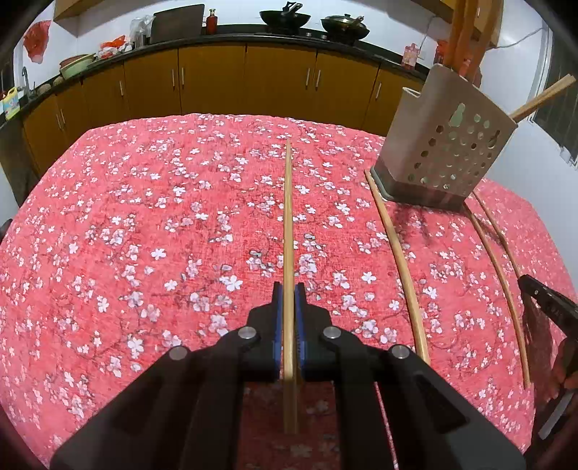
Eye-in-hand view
Find the depth of the spot at <103, 276>. Close to 112 millimeters.
For this image, determine the depth of the spot at <258, 290>. Somewhere near 129 millimeters.
How far is the spot at <384, 91> located from the spot at <320, 155>? They're about 1264 millimeters apart.
Which is the more distant of the spot at <180, 236> and the spot at <320, 155>? the spot at <320, 155>
Please tell me the depth of the spot at <228, 119> as seen from the camera. Looks like 270 millimeters.
How far does the camera sit from the spot at <230, 276>? Around 132 millimeters.
